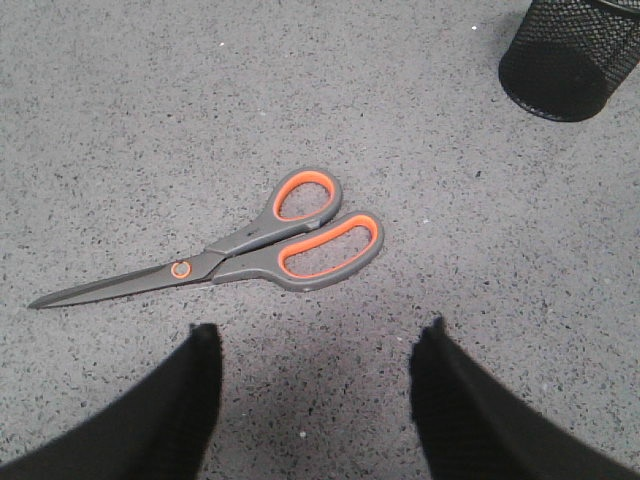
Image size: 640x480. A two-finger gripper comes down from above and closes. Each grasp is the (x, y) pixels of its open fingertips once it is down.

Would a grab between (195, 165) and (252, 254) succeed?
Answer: No

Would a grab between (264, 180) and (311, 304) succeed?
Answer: Yes

